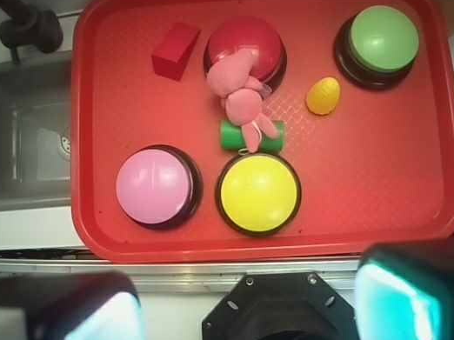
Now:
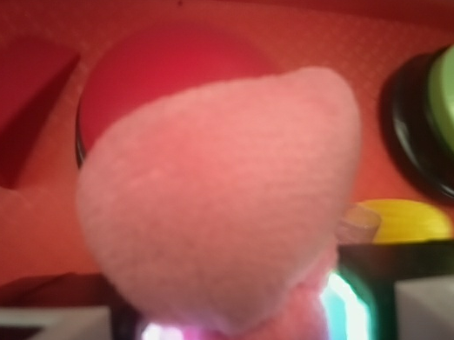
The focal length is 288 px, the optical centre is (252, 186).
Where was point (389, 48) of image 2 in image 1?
[348, 13]
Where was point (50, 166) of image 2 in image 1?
[192, 74]
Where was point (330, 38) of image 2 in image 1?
[314, 12]
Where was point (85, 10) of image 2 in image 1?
[200, 9]
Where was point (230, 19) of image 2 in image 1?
[263, 7]
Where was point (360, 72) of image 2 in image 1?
[328, 28]
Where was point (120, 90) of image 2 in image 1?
[220, 43]
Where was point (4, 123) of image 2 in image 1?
[179, 56]
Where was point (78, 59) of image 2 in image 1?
[200, 31]
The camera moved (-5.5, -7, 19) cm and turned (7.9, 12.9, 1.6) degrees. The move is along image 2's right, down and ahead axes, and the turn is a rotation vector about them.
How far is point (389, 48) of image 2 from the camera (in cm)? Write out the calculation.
In image 1: (348, 13)
Lens distortion: too large to triangulate
Depth by eye ≈ 17.1 cm
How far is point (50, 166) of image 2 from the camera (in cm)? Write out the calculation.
In image 1: (192, 74)
Lens distortion: too large to triangulate
Depth by eye ≈ 11.3 cm
